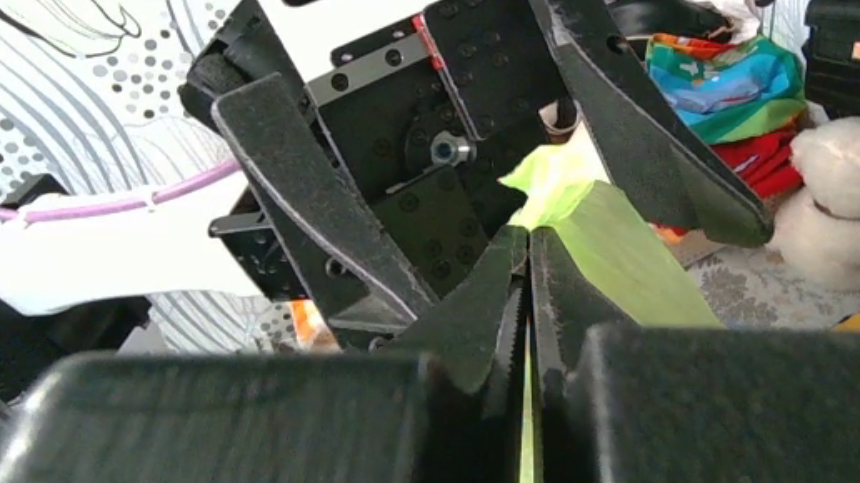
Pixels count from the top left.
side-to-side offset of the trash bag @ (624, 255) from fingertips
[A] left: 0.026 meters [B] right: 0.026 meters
B
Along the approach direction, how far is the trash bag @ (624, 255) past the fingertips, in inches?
0.3 inches
